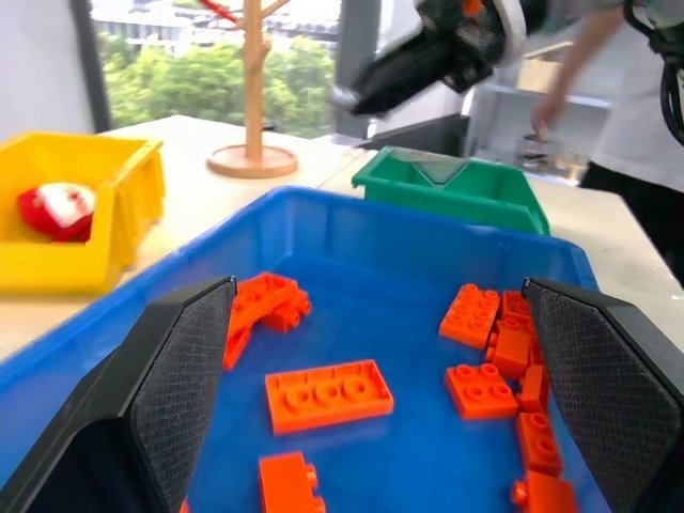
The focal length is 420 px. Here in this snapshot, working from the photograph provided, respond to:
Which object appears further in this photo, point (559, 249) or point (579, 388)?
point (559, 249)

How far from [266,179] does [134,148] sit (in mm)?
194

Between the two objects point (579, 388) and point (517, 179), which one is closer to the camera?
point (579, 388)

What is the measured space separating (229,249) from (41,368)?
0.132 metres

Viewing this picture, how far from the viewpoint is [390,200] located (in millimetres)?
334

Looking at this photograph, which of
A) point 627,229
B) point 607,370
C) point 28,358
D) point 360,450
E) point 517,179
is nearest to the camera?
point 607,370

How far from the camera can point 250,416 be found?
0.698 feet

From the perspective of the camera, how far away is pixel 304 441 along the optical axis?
0.202m

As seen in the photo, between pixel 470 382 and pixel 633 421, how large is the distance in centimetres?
17.8

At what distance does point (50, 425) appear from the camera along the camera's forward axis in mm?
56

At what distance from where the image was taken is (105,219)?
28.1cm

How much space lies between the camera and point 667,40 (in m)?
0.314

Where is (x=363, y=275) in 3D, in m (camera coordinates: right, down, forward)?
(0.018, 0.013, 0.341)

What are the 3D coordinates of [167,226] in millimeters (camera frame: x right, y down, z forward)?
(-170, -32, 408)

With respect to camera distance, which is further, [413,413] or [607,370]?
[413,413]

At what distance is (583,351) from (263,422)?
0.169m

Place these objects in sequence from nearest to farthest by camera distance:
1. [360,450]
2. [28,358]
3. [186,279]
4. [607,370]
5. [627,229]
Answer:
[607,370] < [28,358] < [360,450] < [186,279] < [627,229]

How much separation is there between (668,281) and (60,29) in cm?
103.2

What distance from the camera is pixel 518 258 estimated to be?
302 mm

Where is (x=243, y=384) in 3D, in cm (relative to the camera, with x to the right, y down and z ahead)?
(-5.4, 6.9, 23.0)

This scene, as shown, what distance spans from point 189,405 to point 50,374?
0.429 feet

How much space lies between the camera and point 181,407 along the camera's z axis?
6.9cm

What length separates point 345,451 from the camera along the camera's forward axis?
0.654 feet
